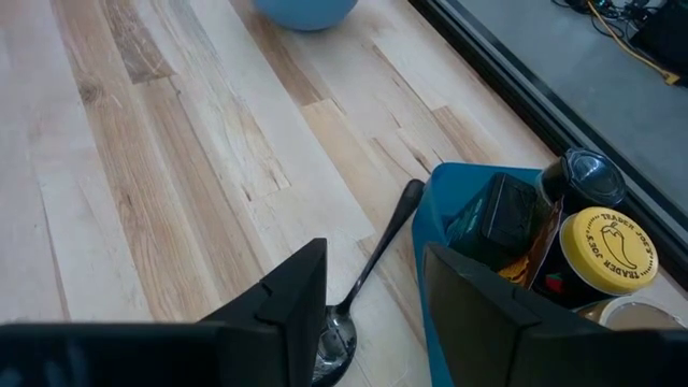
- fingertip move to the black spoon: Left: 14 mm, down: 113 mm, forward: 85 mm.
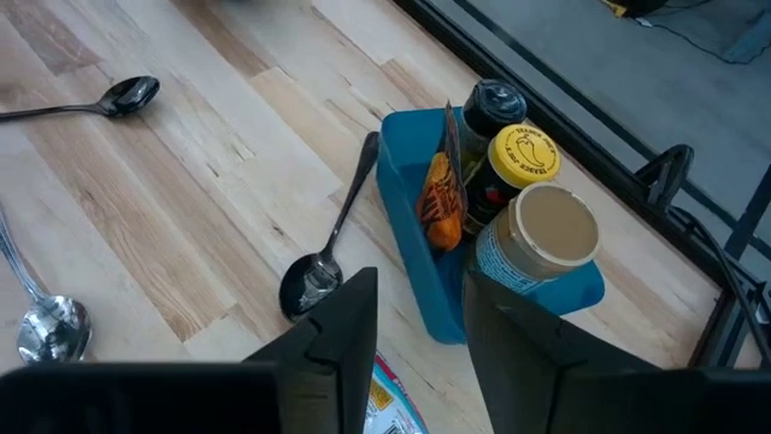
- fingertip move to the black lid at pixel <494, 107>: Right: 69 mm, up: 31 mm, forward: 204 mm.
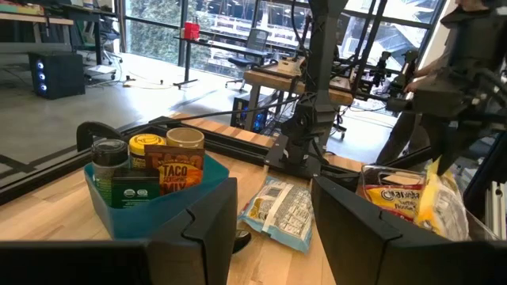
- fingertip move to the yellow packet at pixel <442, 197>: Right: 230 mm, down: 119 mm, forward: 188 mm.
